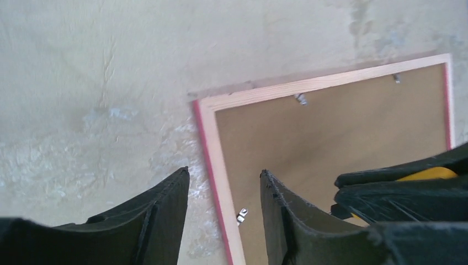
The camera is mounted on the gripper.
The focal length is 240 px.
Q1. Should the hand be moved left or right to match up with the small metal clip @ [241, 215]?
A1. right

Q2. how far forward must the claw go to be level with the small metal clip @ [241, 215]
Use cm.
A2. 2.6 centimetres

